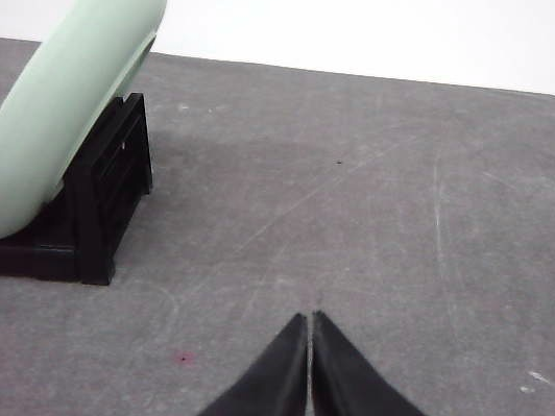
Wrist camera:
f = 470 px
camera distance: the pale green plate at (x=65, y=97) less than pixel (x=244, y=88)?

yes

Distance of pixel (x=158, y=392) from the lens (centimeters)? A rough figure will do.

About 23cm.

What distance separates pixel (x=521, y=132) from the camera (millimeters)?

The depth is 555mm.

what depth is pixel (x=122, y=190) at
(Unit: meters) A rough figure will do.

I'd estimate 0.32m.

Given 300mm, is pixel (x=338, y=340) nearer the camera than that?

yes

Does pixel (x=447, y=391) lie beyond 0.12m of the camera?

yes

